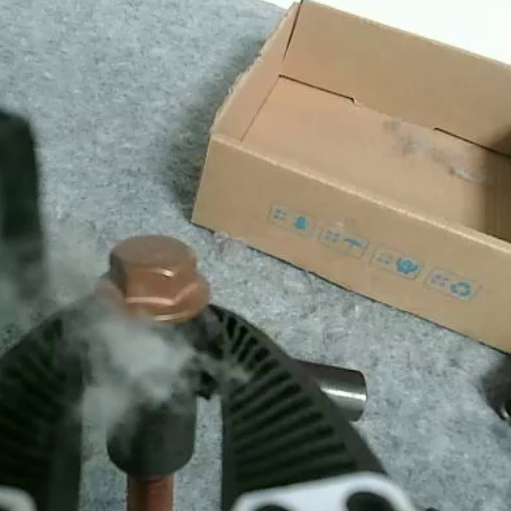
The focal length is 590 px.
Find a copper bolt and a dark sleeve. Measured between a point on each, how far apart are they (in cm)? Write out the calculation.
Copper bolt: pixel (156, 277), depth ≈ 9.8 cm
Dark sleeve: pixel (152, 434), depth ≈ 10.7 cm
Offset across the image ≈ 3.0 cm
Depth offset = 10.7 - 9.8 = 0.9 cm
Straight-line distance = √(offset across the image² + depth offset²) = √(3.0² + 0.9²) = 3.1 cm
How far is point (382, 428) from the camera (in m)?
0.216
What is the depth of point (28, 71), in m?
0.336
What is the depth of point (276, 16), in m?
0.437
